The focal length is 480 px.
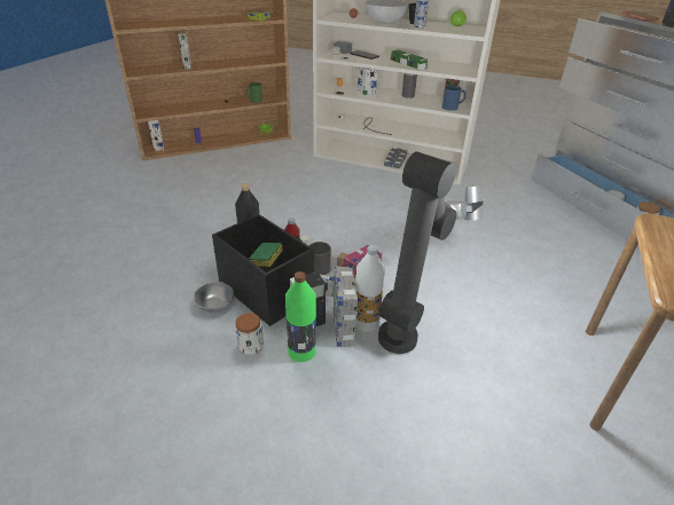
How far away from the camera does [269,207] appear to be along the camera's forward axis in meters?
2.197

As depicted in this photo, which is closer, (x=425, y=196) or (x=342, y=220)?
(x=425, y=196)

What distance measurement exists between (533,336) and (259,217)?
3.366ft

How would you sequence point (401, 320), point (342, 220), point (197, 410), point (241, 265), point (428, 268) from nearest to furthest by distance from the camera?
point (197, 410), point (401, 320), point (241, 265), point (428, 268), point (342, 220)

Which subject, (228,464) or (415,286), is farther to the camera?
(415,286)

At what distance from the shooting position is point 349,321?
146.0 cm

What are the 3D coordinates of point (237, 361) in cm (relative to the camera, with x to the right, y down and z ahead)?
(-30.6, 33.5, 146.9)

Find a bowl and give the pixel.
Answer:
[213,296]

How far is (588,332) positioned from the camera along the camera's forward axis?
1.594m

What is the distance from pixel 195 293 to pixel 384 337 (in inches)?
26.22

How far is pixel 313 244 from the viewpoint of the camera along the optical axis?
181.4 centimetres

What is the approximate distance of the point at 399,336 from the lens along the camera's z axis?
58.88 inches

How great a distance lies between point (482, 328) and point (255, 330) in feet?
2.476

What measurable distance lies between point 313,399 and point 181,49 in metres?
1.894

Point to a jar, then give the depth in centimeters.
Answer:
(249, 333), 143.4 centimeters

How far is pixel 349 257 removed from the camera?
1803mm

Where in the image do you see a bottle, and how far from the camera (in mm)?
(300,320), 1365 mm

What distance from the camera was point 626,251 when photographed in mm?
1395

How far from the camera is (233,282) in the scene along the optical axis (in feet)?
5.450

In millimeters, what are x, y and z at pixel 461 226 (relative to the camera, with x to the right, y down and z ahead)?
(549, -116, 2112)

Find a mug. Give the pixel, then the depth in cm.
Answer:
(322,260), 176.8 cm
